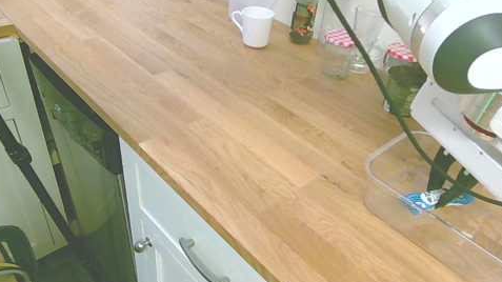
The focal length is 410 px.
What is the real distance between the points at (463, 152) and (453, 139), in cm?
2.1
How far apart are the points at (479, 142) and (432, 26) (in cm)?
19.1
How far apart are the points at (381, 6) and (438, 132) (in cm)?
19.0
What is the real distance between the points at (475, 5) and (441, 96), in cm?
19.2
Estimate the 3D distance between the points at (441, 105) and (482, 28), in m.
0.20
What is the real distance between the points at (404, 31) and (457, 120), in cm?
16.3
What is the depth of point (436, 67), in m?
0.38
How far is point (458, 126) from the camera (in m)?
0.51
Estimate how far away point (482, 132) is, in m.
0.47
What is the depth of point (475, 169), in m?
0.50
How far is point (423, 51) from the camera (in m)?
0.39
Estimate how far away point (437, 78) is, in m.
0.38
